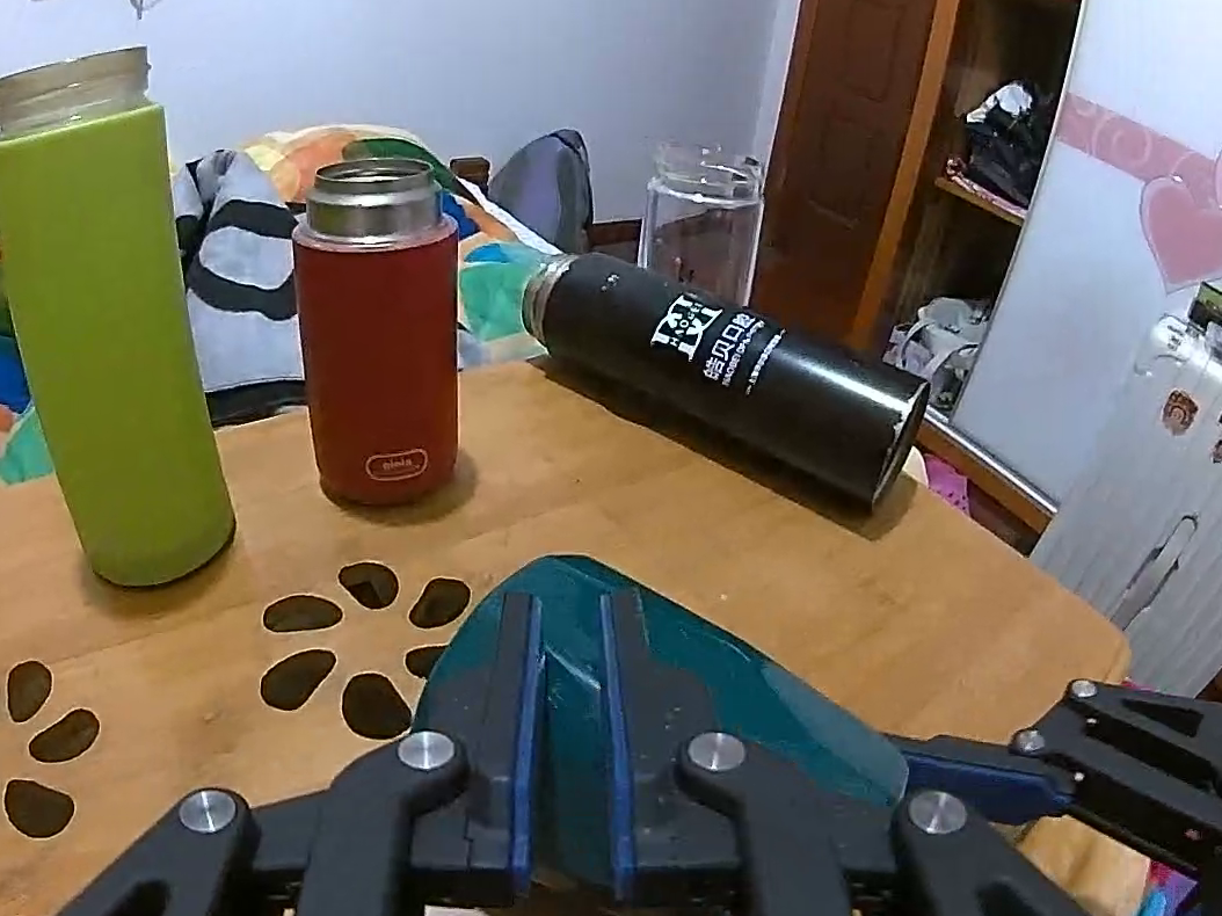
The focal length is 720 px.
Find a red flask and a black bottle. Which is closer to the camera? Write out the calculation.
Red flask: at (372, 247), depth ~ 22.3 cm
Black bottle: at (797, 399), depth ~ 29.1 cm
Depths: 22.3 < 29.1
Closer to the camera: red flask
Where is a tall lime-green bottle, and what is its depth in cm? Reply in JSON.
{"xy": [75, 168], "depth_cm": 15.2}
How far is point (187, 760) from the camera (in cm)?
17.0
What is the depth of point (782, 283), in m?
2.296
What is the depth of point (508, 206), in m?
1.816
